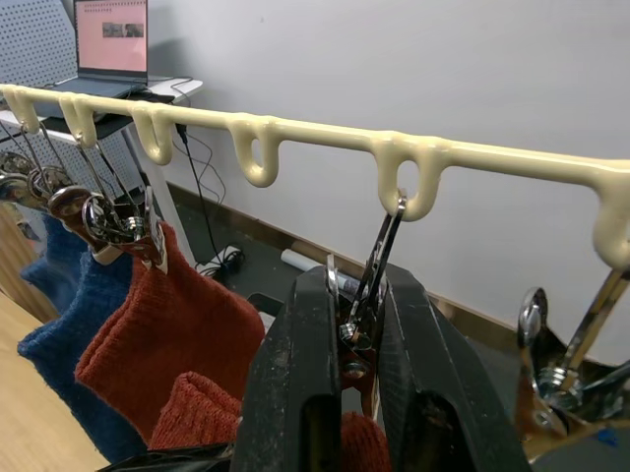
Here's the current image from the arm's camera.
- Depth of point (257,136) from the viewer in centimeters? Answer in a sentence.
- Point (257,136) sits about 10.1 centimetres away.
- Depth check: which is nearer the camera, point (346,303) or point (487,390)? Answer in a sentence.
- Point (487,390) is nearer.
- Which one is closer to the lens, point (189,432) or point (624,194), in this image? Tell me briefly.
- Point (624,194).
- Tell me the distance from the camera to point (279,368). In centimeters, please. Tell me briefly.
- 6.4 centimetres.
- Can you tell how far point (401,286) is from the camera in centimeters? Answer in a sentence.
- It's 8.2 centimetres away.
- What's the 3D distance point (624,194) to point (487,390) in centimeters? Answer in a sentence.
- The distance is about 4.5 centimetres.
